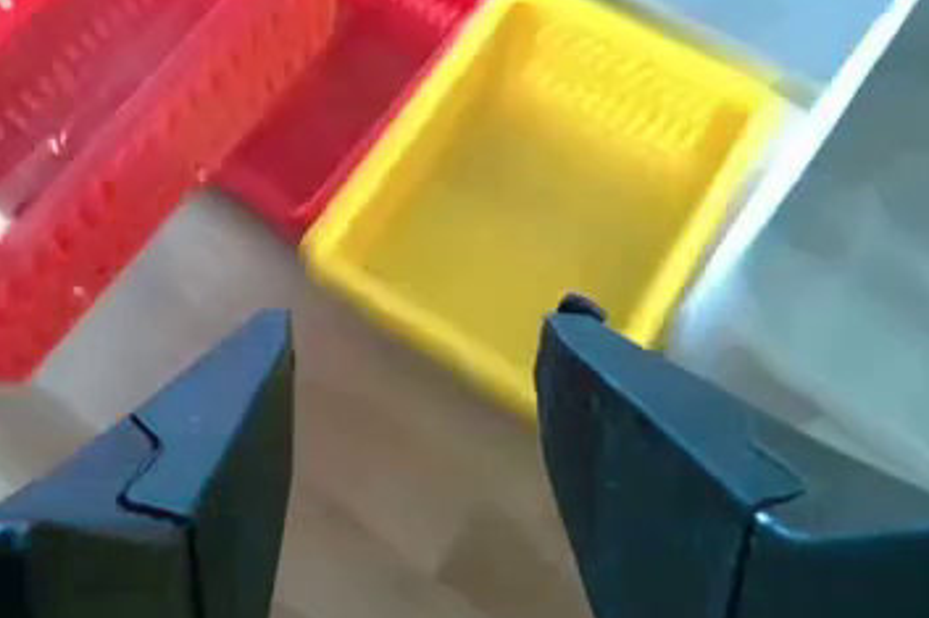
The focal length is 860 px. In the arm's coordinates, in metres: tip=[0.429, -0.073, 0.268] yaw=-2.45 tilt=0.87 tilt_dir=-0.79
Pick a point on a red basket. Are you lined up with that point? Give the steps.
Red basket: at (38, 24)
Spot straight below the gripper: (430, 571)
Gap right in the image ≈ -0.126 m
Gap up in the image ≈ 0.156 m
Image right, in the arm's axes = (cos(yaw), sin(yaw)) = (cos(-2.45), sin(-2.45)) = (-0.770, -0.638)
Image up, in the arm's axes = (-sin(yaw), cos(yaw)) = (0.638, -0.770)
Move = gap right × image right + gap up × image up = -0.126 × (-0.770, -0.638) + 0.156 × (0.638, -0.770) = (0.197, -0.040) m
Target = tip + move = (0.429, -0.073) + (0.197, -0.040) = (0.626, -0.113) m
Distance to move = √(0.197² + (-0.040)²) = 0.201 m
Lined up (within 0.02 m)? 0.201 ≥ 0.02, so no
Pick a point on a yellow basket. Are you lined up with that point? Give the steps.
Yellow basket: at (546, 180)
Spot straight below the gripper: (430, 571)
Gap right in the image ≈ 0.061 m
Gap up in the image ≈ 0.164 m
Image right, in the arm's axes = (cos(yaw), sin(yaw)) = (cos(-2.45), sin(-2.45)) = (-0.770, -0.638)
Image up, in the arm's axes = (-sin(yaw), cos(yaw)) = (0.638, -0.770)
Move = gap right × image right + gap up × image up = 0.061 × (-0.770, -0.638) + 0.164 × (0.638, -0.770) = (0.058, -0.165) m
Target = tip + move = (0.429, -0.073) + (0.058, -0.165) = (0.487, -0.238) m
Distance to move = √(0.058² + (-0.165)²) = 0.175 m
Lined up (within 0.02 m)? 0.175 ≥ 0.02, so no
